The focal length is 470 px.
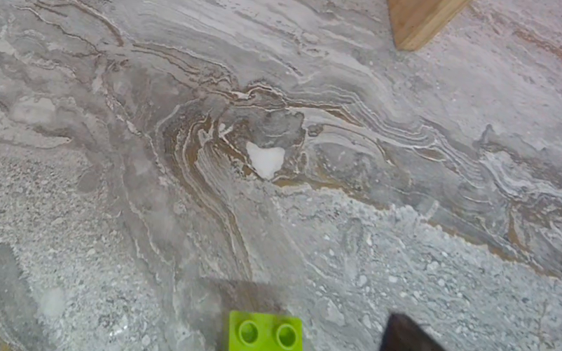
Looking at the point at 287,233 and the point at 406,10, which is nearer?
the point at 287,233

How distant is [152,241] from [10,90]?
111 mm

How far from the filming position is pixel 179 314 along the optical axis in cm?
23.6

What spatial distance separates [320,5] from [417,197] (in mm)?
119

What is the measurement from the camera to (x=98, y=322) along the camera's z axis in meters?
0.225

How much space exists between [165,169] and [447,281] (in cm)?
15.1

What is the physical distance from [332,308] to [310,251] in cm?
2.6

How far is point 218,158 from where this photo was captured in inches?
10.18

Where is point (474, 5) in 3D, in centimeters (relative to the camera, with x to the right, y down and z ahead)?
(12.2, -10.6, 33.0)

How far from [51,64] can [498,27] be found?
0.280 m

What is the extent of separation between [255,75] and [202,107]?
0.122 feet

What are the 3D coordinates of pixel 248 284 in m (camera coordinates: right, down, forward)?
(-0.018, 0.048, 0.249)

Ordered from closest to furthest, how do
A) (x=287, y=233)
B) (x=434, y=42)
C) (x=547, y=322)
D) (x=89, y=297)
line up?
1. (x=89, y=297)
2. (x=287, y=233)
3. (x=547, y=322)
4. (x=434, y=42)

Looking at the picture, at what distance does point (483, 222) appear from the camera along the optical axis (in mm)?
290

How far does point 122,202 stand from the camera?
240 millimetres

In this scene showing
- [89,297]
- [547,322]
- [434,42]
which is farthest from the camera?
[434,42]

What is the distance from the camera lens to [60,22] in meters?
0.252

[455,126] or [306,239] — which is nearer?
[306,239]

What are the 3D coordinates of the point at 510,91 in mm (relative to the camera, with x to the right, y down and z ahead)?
(133, -51, 318)

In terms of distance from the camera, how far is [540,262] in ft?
0.959

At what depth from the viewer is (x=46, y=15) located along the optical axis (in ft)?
0.822

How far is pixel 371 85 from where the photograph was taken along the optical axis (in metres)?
0.295

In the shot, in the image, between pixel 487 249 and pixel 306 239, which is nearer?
pixel 306 239
